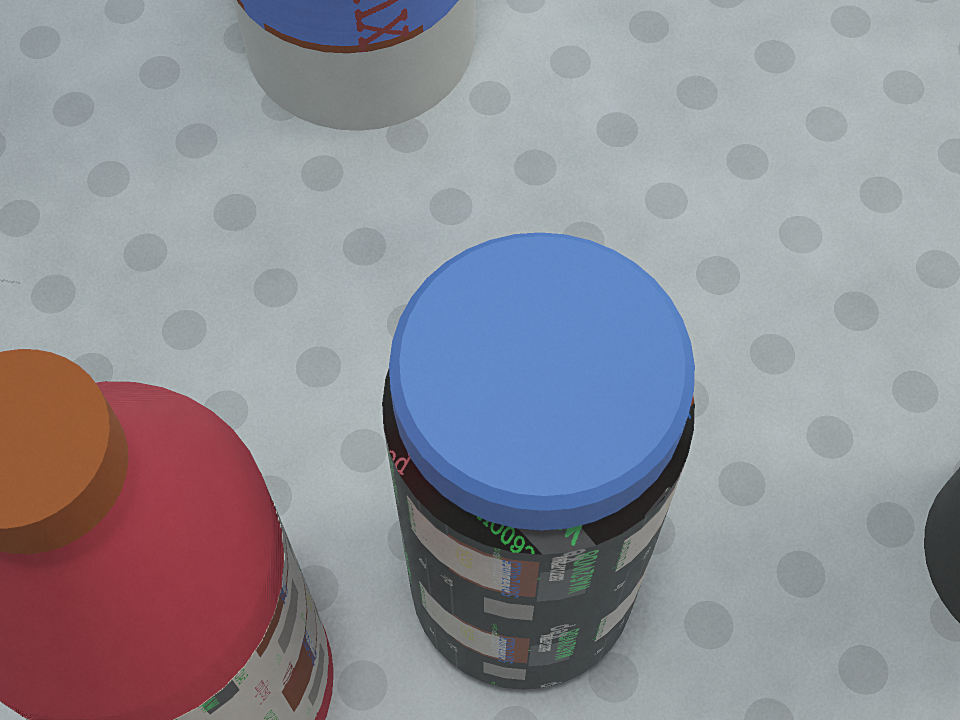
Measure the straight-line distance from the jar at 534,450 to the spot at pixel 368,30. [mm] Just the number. 196
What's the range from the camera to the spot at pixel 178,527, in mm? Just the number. 246
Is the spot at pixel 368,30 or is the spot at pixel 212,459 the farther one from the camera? spot at pixel 368,30
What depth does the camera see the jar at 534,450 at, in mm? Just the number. 250
